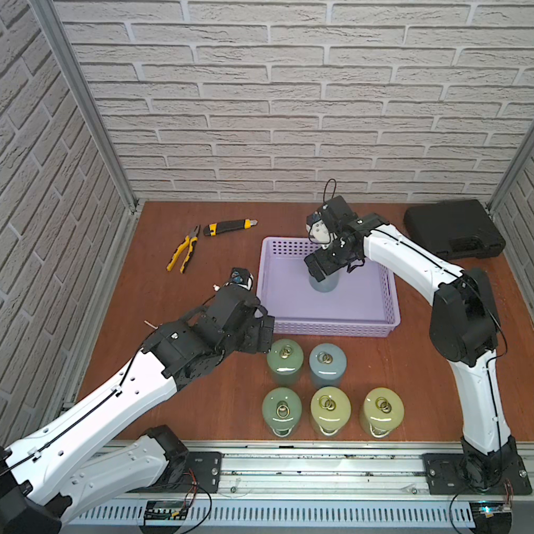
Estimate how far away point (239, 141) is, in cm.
109.5
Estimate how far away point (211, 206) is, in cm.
122.2
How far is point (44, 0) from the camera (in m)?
0.791
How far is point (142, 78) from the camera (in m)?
0.947
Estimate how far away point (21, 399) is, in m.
0.779
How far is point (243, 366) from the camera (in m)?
0.897
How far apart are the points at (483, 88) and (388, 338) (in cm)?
67.7
